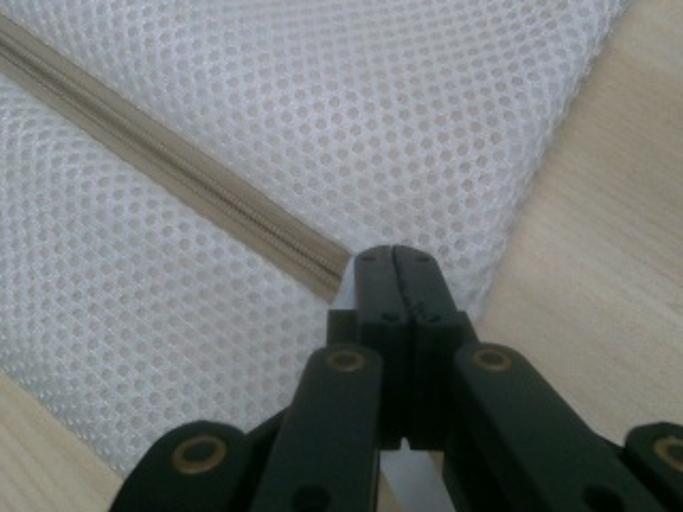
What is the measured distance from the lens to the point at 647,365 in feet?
0.348

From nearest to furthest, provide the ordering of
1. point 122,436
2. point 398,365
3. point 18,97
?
1. point 398,365
2. point 122,436
3. point 18,97

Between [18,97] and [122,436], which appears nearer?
[122,436]

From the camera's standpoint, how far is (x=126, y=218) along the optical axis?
105 millimetres

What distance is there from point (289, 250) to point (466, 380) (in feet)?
0.167

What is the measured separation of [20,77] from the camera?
13.3cm

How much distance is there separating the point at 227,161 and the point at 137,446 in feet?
0.213

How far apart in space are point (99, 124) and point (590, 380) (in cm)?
13.9

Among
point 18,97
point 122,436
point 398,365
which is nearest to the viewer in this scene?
point 398,365

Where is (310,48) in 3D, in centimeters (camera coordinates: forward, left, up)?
(11.4, 0.8, 5.1)

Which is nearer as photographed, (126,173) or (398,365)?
(398,365)

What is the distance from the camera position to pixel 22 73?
0.440 ft

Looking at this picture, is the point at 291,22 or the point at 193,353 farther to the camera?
the point at 291,22

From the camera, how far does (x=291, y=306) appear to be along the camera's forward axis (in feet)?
0.316

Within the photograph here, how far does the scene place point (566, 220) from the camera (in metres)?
0.117

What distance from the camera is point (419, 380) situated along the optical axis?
2.87 inches

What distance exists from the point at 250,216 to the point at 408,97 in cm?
4.4

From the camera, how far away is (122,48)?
12.2cm

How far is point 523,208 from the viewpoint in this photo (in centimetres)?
9.5

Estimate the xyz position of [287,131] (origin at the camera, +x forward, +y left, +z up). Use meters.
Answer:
(0.104, 0.012, 0.028)

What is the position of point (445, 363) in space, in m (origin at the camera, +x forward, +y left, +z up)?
(0.073, -0.016, -0.017)

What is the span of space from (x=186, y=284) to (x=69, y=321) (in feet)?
0.093

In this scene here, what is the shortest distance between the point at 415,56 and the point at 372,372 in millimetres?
77
